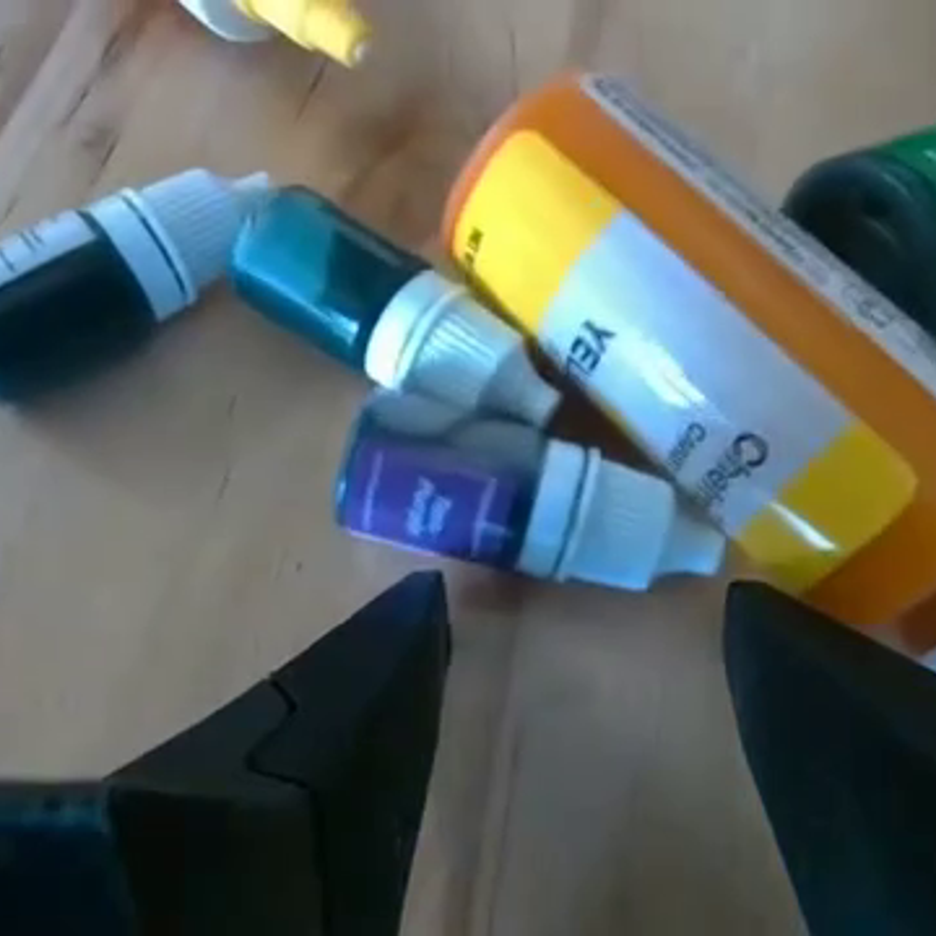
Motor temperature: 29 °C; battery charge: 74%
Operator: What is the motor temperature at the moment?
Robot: The motor temperature is 29 °C.
Operator: Tell me whether the purple vial at (497,508) is left or right of the end effector.
Robot: left
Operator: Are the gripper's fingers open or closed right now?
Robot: The gripper's fingers are open, with a wide gap between them.
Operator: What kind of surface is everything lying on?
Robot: A light wooden surface.
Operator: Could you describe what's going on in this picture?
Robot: Several small dropper bottles with white caps lie near a larger orange bottle with a yellow and white label. A dark green bottle and a yellow-tipped item are partly visible at the edges. Two black gripper fingers reach in from the bottom of the view.
